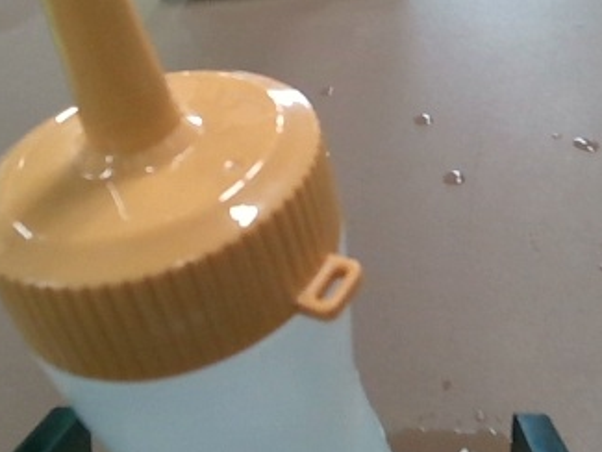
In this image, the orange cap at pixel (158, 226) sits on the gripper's left.
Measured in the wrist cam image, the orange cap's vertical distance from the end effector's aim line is 0.061 m up.
